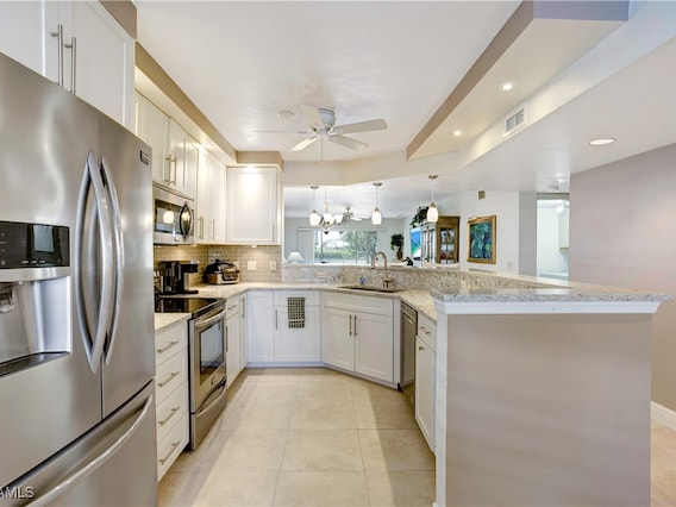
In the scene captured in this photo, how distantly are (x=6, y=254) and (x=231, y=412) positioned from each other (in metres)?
2.40

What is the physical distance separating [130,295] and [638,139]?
3.37 metres

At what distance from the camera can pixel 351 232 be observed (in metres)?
11.3

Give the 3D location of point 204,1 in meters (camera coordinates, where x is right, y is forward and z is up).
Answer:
(-0.63, 1.59, 1.18)

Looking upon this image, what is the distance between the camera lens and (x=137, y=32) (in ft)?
5.92

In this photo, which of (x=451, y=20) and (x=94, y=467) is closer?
(x=94, y=467)

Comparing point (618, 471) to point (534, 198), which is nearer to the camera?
point (618, 471)

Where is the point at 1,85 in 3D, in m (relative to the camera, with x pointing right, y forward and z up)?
(-0.79, 0.78, 0.39)

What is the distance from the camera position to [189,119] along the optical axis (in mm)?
2616

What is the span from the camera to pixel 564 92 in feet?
6.16

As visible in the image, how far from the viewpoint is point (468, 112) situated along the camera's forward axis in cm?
248

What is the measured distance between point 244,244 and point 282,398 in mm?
1831

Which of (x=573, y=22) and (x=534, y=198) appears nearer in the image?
(x=573, y=22)

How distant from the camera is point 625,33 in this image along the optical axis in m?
1.51

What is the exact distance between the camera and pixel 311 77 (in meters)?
2.27

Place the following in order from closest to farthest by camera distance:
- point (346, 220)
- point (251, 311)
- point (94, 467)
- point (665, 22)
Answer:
point (94, 467)
point (665, 22)
point (251, 311)
point (346, 220)

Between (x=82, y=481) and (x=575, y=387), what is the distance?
2.00 meters

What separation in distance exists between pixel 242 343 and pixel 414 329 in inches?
73.7

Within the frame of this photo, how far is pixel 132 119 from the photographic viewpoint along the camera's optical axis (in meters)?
1.62

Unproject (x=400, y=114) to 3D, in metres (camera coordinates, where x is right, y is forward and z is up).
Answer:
(0.53, 2.91, 1.18)

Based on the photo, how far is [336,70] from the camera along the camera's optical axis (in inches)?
86.0

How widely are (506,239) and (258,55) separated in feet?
13.7

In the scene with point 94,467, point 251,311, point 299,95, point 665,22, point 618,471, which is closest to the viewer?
point 94,467
